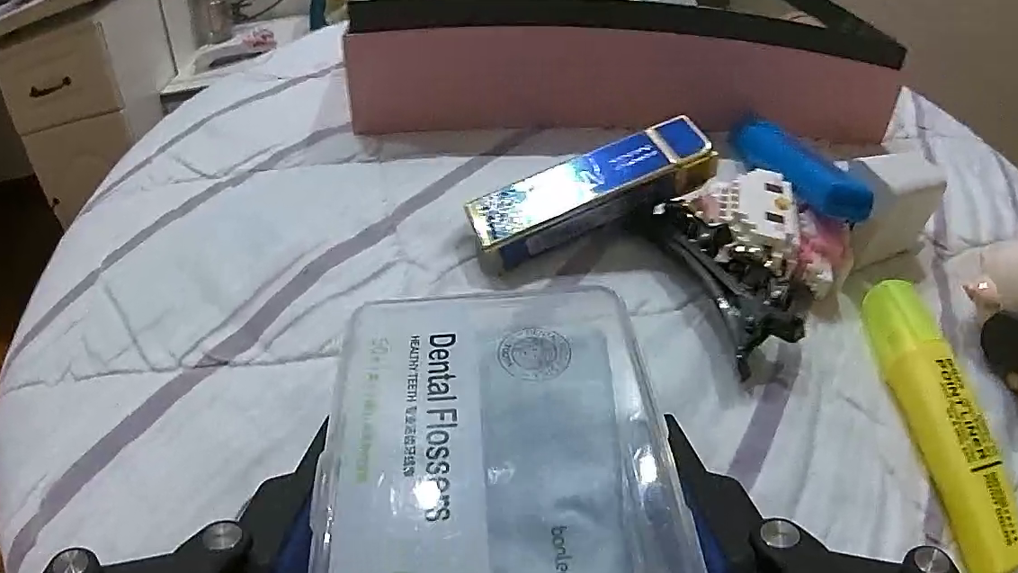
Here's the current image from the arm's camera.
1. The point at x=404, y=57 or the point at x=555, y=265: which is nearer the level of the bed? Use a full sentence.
The one that's lower is the point at x=555, y=265.
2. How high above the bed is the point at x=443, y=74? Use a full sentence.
Relative to the bed, the height of the point at x=443, y=74 is 2.3 cm.
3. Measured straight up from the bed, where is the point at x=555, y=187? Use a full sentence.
Relative to the bed, the height of the point at x=555, y=187 is 1.8 cm.
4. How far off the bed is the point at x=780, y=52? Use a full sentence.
Measured up from the bed, the point at x=780, y=52 is at 4.1 cm.
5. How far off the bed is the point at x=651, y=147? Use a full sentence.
Relative to the bed, the height of the point at x=651, y=147 is 2.7 cm.
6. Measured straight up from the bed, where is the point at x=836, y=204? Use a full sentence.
Measured up from the bed, the point at x=836, y=204 is at 2.7 cm.
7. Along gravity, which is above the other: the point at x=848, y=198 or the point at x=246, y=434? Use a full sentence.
Of the point at x=848, y=198 and the point at x=246, y=434, the point at x=848, y=198 is higher.
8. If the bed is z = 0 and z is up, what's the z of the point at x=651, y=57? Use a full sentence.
The point at x=651, y=57 is 3.2 cm above the bed.
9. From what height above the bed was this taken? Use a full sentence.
The lens's height over the bed is 10.8 cm.
